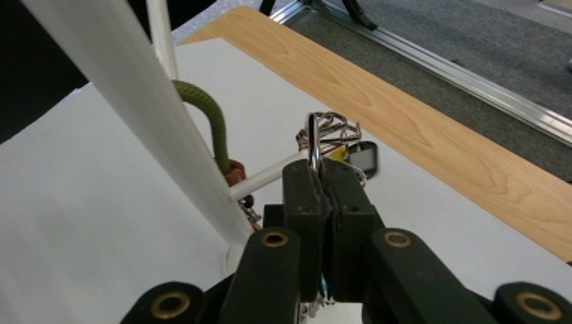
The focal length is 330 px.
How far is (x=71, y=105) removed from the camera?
418 mm

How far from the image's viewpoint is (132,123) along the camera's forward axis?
10.7 centimetres

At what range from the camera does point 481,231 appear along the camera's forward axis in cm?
27.9

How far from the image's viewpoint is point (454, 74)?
1.234 meters

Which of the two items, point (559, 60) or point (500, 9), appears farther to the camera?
point (500, 9)

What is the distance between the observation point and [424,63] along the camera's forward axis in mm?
1281

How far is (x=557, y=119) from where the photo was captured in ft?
3.532

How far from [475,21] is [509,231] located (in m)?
1.416

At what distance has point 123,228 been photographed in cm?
32.1

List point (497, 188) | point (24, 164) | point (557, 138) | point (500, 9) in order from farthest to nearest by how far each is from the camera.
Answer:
1. point (500, 9)
2. point (557, 138)
3. point (24, 164)
4. point (497, 188)

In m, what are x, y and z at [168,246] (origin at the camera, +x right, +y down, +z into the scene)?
(-0.110, 0.080, 0.305)

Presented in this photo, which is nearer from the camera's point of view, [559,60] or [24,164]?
[24,164]

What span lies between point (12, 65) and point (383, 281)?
121.3 centimetres

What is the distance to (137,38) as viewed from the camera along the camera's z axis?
0.089 metres

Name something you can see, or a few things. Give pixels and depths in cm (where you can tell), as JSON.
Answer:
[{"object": "short white peg", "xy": [266, 177], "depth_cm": 15.7}, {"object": "metal key ring", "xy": [331, 131]}, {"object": "post", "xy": [122, 86], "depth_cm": 9.4}, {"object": "green cord", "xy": [212, 123]}]

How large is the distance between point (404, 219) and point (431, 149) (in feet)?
0.331

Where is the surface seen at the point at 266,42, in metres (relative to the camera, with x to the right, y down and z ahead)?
(-0.028, -0.172, 0.472)

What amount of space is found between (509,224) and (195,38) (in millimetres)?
466
